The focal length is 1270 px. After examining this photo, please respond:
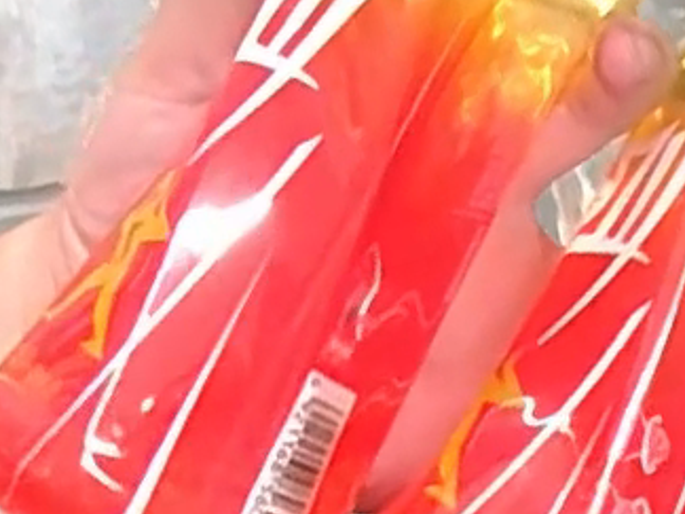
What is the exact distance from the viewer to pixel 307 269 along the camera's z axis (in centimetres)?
21.6

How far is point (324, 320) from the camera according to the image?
0.21 metres

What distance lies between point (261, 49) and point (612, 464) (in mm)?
95

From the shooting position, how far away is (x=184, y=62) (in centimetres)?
25.6

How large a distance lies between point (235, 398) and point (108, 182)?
73mm

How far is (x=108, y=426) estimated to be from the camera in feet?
0.69

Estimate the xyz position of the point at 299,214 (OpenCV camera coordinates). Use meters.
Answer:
(-0.007, -0.007, 0.217)

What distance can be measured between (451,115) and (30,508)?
0.09 m

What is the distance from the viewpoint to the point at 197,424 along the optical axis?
0.698ft

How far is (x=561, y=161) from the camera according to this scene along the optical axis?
0.27 metres

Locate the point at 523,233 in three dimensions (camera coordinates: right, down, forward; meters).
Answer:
(0.039, -0.005, 0.274)

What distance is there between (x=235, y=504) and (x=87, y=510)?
0.075 feet

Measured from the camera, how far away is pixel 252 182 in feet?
0.72

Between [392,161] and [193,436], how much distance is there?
5.6cm

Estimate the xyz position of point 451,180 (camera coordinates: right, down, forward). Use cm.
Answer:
(1.9, -1.4, 22.4)

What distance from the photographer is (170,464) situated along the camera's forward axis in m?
0.21

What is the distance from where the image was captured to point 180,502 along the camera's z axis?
0.21 m

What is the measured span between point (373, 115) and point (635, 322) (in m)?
0.06
